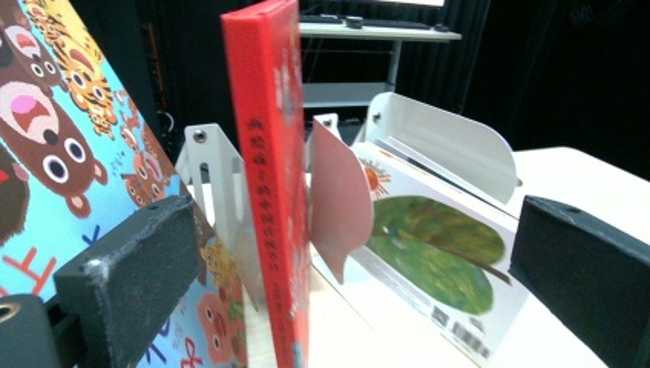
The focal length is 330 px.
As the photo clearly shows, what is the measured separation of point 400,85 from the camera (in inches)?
101.40

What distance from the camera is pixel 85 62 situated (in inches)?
7.10

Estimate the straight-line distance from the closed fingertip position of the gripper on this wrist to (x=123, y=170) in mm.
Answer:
137

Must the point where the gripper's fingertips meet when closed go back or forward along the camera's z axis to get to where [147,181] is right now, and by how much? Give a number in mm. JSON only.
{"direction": "forward", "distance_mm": 90}

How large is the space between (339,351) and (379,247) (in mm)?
103

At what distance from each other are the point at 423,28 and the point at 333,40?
58.5 cm

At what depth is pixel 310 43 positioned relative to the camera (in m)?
2.077

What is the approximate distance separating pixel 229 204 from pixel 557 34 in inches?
68.73

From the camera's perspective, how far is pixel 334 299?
0.312 meters

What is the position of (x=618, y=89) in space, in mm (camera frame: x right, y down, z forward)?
(1145, -370, 1289)

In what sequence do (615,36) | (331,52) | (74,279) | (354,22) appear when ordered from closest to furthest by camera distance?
(74,279)
(615,36)
(354,22)
(331,52)

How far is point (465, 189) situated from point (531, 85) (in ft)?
5.310

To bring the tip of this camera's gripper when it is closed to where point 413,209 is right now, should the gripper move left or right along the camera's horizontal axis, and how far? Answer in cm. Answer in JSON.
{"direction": "right", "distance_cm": 6.3}

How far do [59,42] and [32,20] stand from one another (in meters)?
0.013

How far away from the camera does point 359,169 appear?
0.819 ft

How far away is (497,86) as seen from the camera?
156.5cm

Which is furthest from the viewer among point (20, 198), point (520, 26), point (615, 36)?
point (520, 26)

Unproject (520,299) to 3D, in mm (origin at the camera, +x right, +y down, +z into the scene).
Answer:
(134, 79, 226)

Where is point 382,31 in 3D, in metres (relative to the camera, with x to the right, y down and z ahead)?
(0.276, -0.737, 1.598)

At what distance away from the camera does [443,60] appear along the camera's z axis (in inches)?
100.19

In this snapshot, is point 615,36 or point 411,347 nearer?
point 411,347

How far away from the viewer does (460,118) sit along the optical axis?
266 millimetres

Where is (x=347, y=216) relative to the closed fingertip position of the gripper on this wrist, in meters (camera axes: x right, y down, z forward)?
(0.009, 0.020, 0.167)

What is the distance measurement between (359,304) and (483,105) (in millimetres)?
1567

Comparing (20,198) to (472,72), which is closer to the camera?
(20,198)

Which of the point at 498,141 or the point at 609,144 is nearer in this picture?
the point at 498,141

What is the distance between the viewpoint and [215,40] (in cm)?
148.8
